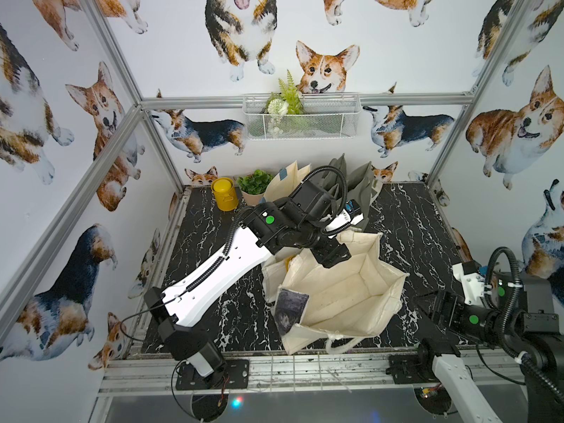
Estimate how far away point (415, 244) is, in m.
1.034
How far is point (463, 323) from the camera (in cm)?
48.6
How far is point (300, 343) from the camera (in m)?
0.805
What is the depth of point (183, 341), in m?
0.422
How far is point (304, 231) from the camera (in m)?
0.519
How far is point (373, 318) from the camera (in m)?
0.649
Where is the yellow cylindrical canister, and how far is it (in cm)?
(226, 196), 108.1 cm
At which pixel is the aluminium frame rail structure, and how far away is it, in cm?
(267, 376), 75.8 cm
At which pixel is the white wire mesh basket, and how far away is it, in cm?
(296, 119), 86.8 cm
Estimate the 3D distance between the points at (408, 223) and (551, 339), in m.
0.766
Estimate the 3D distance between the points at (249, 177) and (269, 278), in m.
0.442
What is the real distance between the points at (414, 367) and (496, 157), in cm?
72.6
